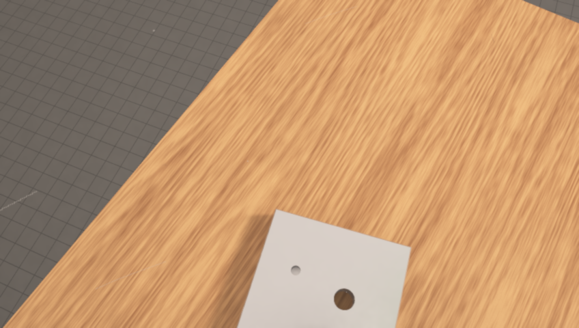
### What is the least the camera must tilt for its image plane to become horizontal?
Roughly 24 deg.

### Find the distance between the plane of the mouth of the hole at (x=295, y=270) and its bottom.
Roughly 0.004 m.

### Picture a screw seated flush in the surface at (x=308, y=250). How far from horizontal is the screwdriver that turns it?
Roughly 90 deg.

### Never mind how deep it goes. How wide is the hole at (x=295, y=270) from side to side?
Roughly 0.004 m.

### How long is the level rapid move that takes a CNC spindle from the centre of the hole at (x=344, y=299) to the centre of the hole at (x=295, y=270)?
Roughly 0.024 m.

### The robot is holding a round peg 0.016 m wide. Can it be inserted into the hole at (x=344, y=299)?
Nope.

